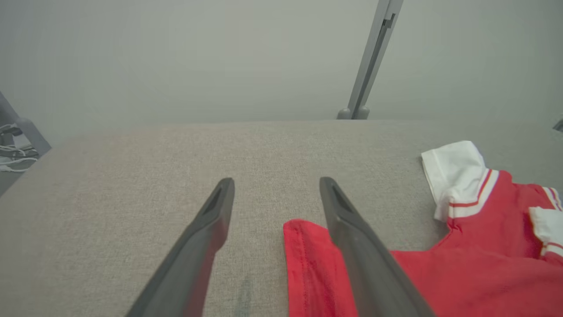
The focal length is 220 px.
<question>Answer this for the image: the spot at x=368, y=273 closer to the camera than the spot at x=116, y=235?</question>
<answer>yes</answer>
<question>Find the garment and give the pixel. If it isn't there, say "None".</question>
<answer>x=440, y=273</answer>
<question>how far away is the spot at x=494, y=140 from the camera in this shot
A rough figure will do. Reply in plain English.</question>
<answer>15 in.</answer>
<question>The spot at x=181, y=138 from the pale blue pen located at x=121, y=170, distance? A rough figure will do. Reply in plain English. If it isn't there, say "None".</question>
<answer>None</answer>
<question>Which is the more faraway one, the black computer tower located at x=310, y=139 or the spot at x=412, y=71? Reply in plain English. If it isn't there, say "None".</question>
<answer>None</answer>
